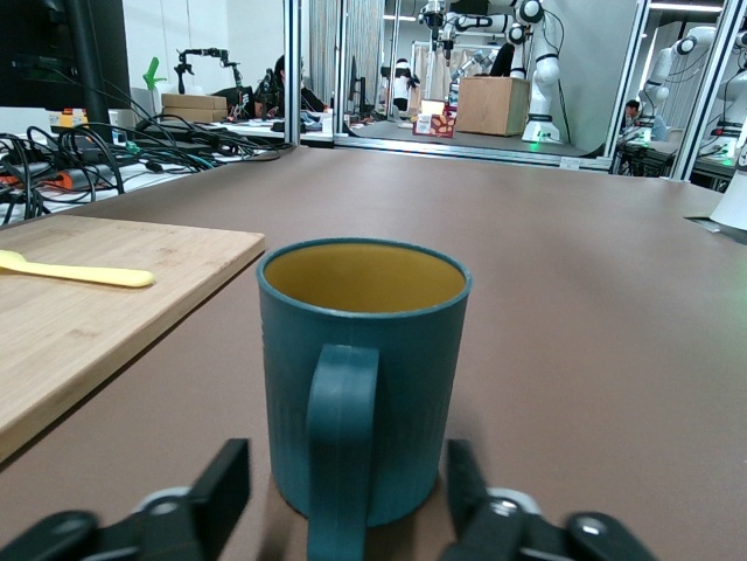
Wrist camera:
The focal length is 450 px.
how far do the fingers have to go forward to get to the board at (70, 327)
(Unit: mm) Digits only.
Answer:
107
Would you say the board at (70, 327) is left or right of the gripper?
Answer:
left
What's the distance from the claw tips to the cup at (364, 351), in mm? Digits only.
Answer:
51
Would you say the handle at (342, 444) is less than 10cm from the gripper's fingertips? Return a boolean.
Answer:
true
